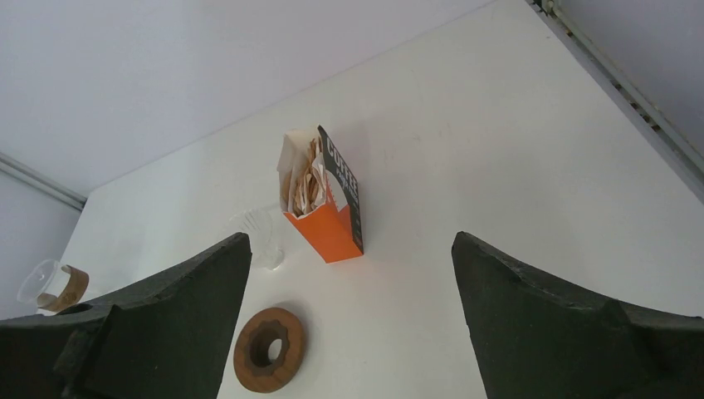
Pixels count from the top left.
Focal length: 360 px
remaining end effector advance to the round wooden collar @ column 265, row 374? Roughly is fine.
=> ~2 cm
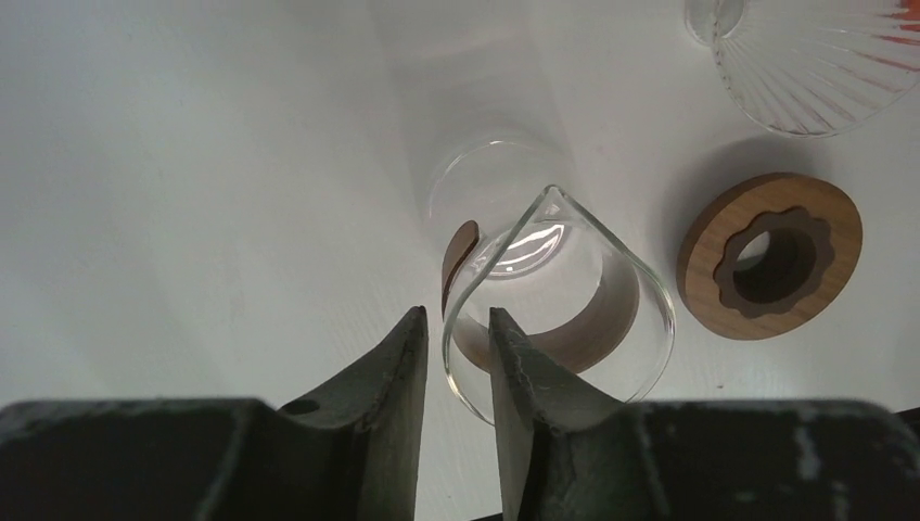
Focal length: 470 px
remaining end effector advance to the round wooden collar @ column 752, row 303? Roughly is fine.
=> ~7 cm
